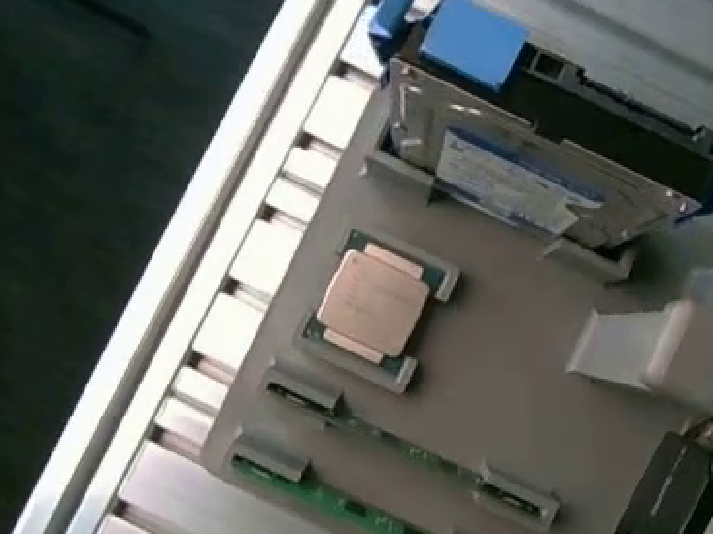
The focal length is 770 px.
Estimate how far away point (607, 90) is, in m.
0.22
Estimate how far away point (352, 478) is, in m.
0.36
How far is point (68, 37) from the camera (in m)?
1.24
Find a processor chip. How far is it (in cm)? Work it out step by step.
Pixel: (375, 300)
Opposite edges: (330, 282), (416, 324)
Size in the image = sqrt((416 - 330)^2 + (324 - 282)^2) = 96 px
Actual size ≈ 4.4 cm
Distance from the camera = focal length * actual size / size in the image = 770 * 4.4 / 96 = 35.3 cm
